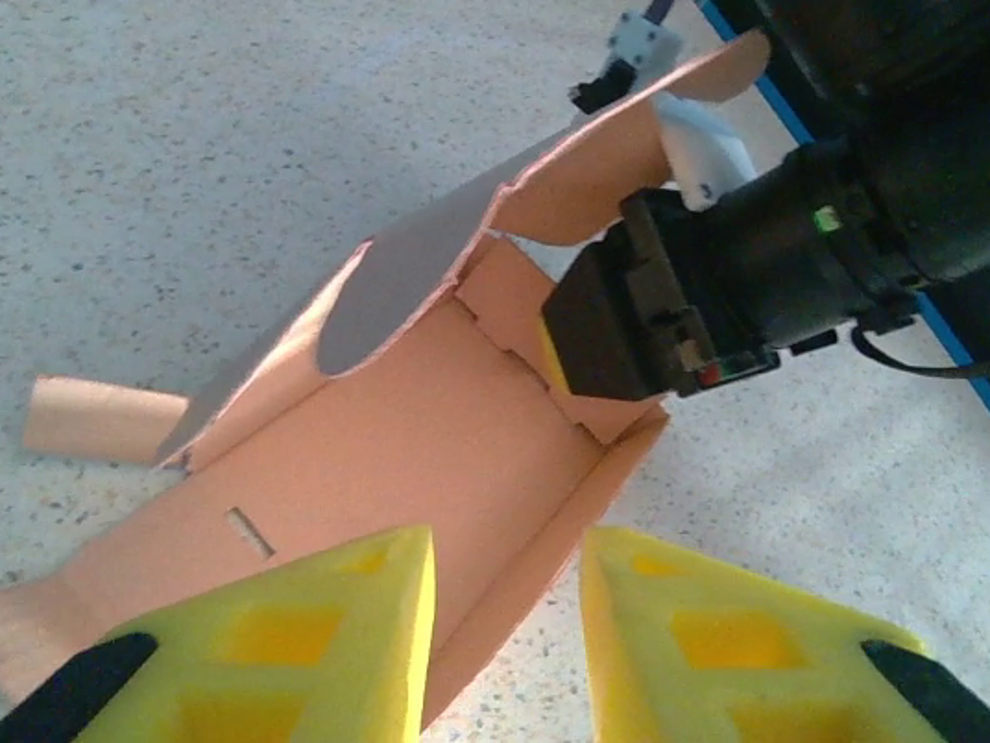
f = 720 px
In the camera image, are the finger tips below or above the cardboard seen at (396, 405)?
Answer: Below
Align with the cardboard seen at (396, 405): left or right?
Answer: Left
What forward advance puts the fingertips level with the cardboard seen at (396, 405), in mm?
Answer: 170 mm
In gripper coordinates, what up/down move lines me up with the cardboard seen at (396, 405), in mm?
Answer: 97 mm down
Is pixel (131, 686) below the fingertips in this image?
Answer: Yes
